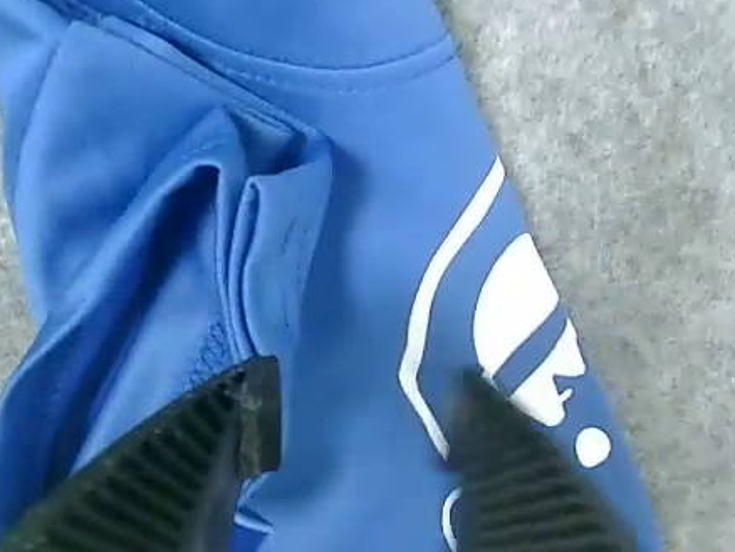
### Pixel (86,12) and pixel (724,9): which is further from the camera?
Pixel (724,9)

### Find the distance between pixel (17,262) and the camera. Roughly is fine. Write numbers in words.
Eighteen centimetres

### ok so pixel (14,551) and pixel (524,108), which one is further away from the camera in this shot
Pixel (524,108)

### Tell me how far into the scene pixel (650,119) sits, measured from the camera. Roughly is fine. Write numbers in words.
Twenty centimetres

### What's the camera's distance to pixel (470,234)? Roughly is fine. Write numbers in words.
Nineteen centimetres

